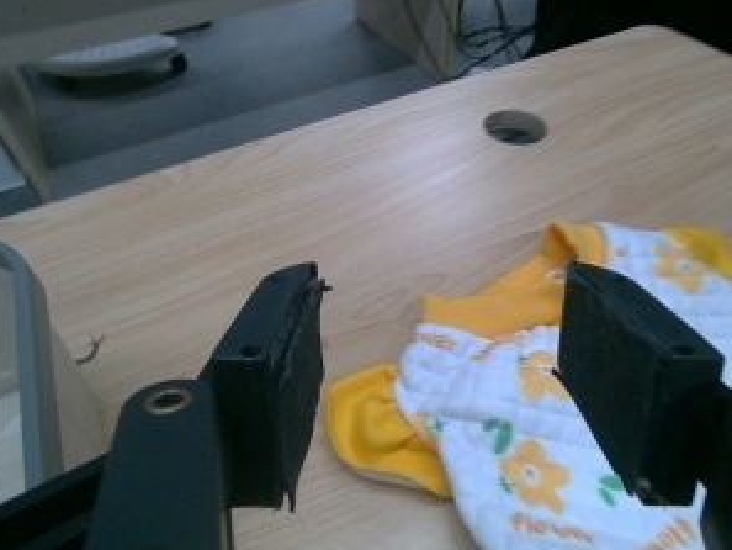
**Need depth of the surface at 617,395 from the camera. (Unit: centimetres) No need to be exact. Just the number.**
8

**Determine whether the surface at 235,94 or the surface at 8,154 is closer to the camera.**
surface at 8,154

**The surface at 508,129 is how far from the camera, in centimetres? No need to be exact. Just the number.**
41

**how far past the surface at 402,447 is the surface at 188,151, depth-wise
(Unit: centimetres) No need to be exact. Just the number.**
111

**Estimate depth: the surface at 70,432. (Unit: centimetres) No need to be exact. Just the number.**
19

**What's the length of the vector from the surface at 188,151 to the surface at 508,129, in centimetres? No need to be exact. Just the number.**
109

